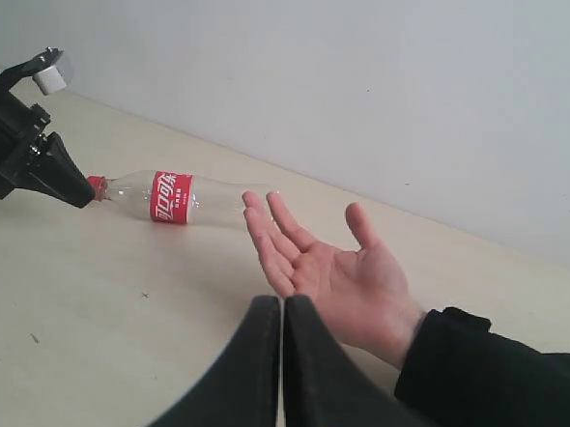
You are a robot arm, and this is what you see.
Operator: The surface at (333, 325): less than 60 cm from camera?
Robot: Yep
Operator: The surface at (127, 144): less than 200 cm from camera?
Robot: Yep
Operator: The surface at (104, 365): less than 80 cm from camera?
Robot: Yep
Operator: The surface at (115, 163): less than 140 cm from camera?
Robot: Yep
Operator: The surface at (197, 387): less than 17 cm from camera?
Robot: Yep
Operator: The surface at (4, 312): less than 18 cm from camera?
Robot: Nope
